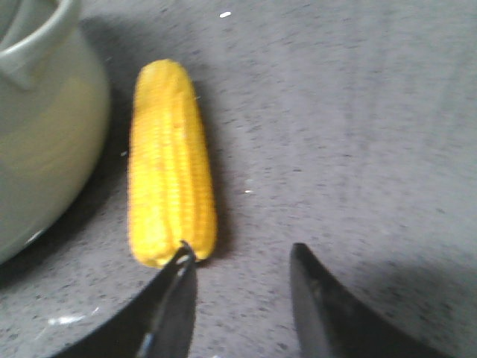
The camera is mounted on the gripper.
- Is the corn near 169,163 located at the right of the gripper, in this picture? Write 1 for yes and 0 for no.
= 0
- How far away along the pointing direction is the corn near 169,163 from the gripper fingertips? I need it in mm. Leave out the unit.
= 110
